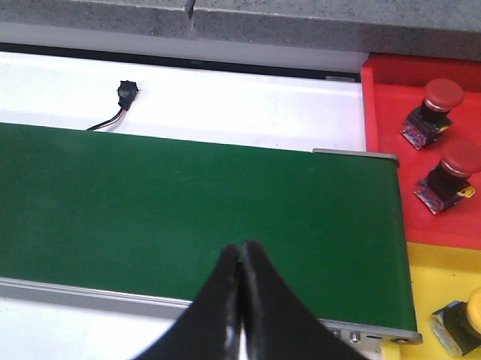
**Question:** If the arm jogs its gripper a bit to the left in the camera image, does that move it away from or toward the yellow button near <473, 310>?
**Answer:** Away from.

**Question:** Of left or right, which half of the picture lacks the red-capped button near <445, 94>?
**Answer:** Left.

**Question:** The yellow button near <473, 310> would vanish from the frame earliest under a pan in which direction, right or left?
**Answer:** Left.

